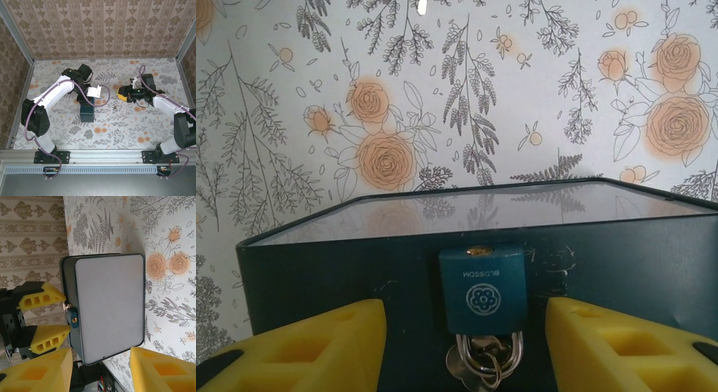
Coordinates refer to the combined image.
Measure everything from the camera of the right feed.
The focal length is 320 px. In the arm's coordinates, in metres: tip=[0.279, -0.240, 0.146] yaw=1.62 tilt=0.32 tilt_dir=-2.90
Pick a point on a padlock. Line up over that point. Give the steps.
Padlock: pixel (482, 290)
Spot straight below the gripper: (461, 314)
Offset right in the image ≈ 0.006 m
Offset up in the image ≈ 0.009 m
Image right, in the arm's axes = (cos(yaw), sin(yaw)) = (cos(1.62), sin(1.62)) = (-0.049, 0.999)
Image up, in the arm's axes = (-sin(yaw), cos(yaw)) = (-0.999, -0.049)
Move = offset right × image right + offset up × image up = 0.006 × (-0.049, 0.999) + 0.009 × (-0.999, -0.049) = (-0.009, 0.006) m
New position = tip + move = (0.279, -0.240) + (-0.009, 0.006) = (0.270, -0.234) m
Length of the move = √((-0.009)² + 0.006²) = 0.011 m
Lined up before moving (within 0.02 m)? 0.011 < 0.02, so yes
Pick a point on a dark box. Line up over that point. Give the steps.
Dark box: pixel (318, 278)
Spot straight below the gripper: (461, 314)
Offset right in the image ≈ -0.046 m
Offset up in the image ≈ 0.007 m
Image right, in the arm's axes = (cos(yaw), sin(yaw)) = (cos(1.62), sin(1.62)) = (-0.049, 0.999)
Image up, in the arm's axes = (-sin(yaw), cos(yaw)) = (-0.999, -0.049)
Move = offset right × image right + offset up × image up = -0.046 × (-0.049, 0.999) + 0.007 × (-0.999, -0.049) = (-0.005, -0.046) m
New position = tip + move = (0.279, -0.240) + (-0.005, -0.046) = (0.274, -0.286) m
Length of the move = √((-0.005)² + (-0.046)²) = 0.046 m
Lined up before moving (within 0.02 m)? 0.046 ≥ 0.02, so no
